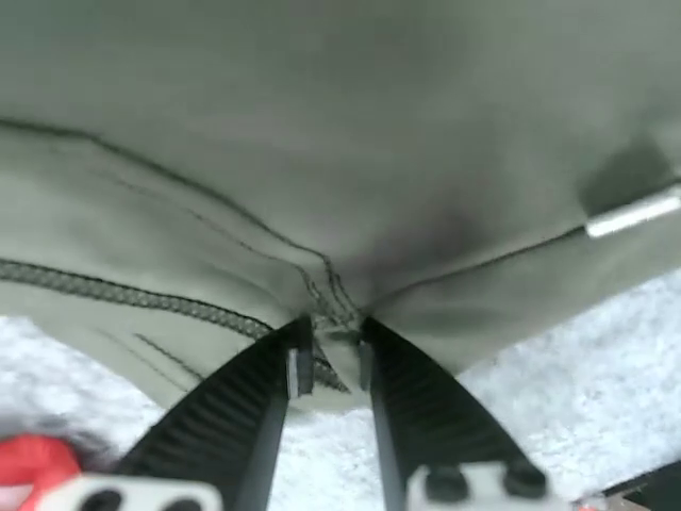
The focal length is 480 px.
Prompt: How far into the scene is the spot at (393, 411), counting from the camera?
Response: Around 9.6 cm

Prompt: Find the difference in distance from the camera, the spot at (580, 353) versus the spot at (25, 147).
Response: Around 7.3 cm

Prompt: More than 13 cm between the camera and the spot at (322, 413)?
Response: Yes

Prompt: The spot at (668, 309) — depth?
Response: Around 15.5 cm

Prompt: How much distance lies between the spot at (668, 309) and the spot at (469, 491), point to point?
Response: Around 12.0 cm

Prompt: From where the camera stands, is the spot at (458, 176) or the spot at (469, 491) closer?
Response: The spot at (469, 491)

